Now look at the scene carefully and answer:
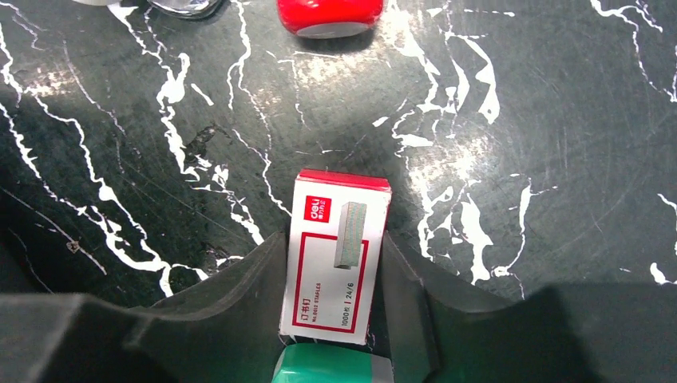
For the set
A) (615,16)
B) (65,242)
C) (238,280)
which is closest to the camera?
(238,280)

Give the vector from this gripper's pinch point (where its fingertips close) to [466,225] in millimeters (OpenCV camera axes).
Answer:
(58, -6, 2)

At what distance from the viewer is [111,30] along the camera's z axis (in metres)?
0.14

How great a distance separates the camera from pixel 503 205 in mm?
149

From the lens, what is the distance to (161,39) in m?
0.14

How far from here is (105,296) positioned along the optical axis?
16.5 cm

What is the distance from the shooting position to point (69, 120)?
0.481 ft

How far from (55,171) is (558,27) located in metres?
0.22

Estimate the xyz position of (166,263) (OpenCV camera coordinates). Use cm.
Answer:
(-8.0, 3.2, 16.0)

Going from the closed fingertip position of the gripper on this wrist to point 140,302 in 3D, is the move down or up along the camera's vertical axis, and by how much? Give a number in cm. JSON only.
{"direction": "down", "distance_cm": 3.3}

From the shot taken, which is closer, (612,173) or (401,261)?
(401,261)

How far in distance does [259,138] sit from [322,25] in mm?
54

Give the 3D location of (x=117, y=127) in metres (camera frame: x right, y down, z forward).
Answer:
(-0.095, -0.029, 0.147)

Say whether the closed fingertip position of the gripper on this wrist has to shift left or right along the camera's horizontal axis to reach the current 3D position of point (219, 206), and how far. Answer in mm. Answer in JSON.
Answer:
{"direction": "left", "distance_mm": 51}

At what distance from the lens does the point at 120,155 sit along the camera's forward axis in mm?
149

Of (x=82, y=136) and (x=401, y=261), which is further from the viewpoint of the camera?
(x=82, y=136)

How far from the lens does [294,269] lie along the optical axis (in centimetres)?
13.9

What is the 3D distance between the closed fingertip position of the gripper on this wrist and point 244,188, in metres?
0.04

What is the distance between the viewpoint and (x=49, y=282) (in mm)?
164

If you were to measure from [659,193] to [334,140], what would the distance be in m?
0.14

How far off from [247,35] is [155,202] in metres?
0.08

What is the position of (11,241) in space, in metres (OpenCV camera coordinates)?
(-0.153, 0.022, 0.160)

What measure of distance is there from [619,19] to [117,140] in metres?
0.21

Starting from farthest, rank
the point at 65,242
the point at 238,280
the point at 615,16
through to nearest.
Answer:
1. the point at 65,242
2. the point at 615,16
3. the point at 238,280

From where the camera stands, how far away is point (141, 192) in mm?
153

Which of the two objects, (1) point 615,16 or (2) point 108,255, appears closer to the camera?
(1) point 615,16

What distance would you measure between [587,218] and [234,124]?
0.516 ft
